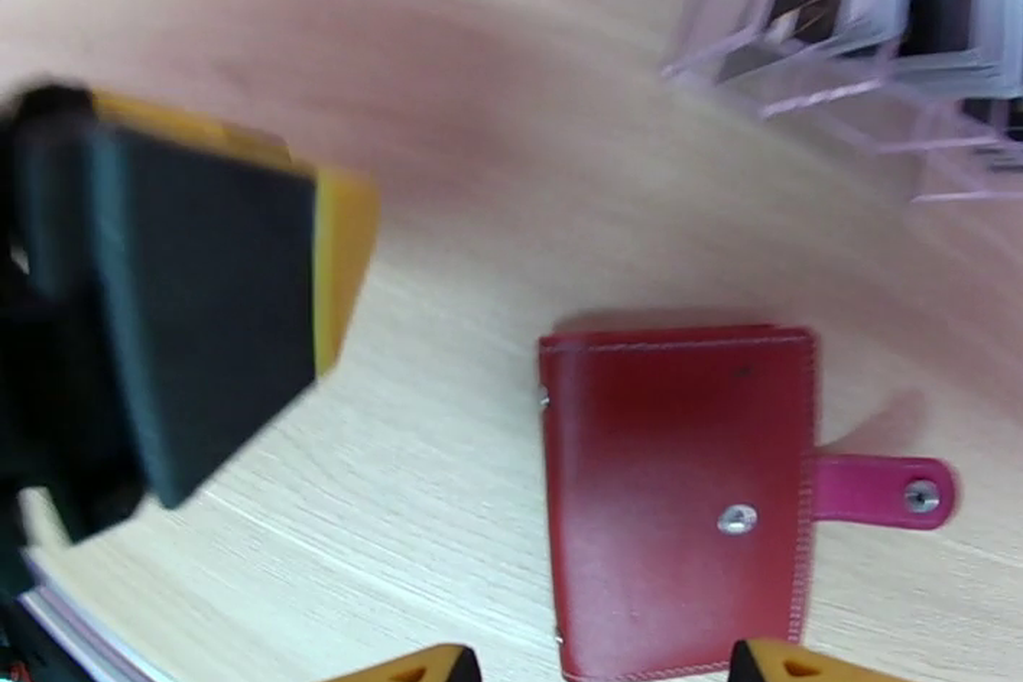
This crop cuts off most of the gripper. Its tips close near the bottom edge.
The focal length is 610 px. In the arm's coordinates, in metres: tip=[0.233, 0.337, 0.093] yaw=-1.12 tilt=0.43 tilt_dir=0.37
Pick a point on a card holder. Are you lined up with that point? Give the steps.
Card holder: pixel (688, 483)
Going straight down, the gripper lands at: (595, 534)
Error right in the image ≈ 0.026 m
Error up in the image ≈ 0.014 m
Image right, in the arm's axes = (cos(yaw), sin(yaw)) = (cos(-1.12), sin(-1.12)) = (0.436, -0.900)
Image up, in the arm's axes = (-sin(yaw), cos(yaw)) = (0.900, 0.436)
Move = error right × image right + error up × image up = 0.026 × (0.436, -0.900) + 0.014 × (0.900, 0.436) = (0.024, -0.017) m
Goal = tip + move = (0.233, 0.337) + (0.024, -0.017) = (0.257, 0.320) m
Distance to move = √(0.024² + (-0.017)²) = 0.029 m
Lined up (within 0.02 m)? 0.029 ≥ 0.02, so no
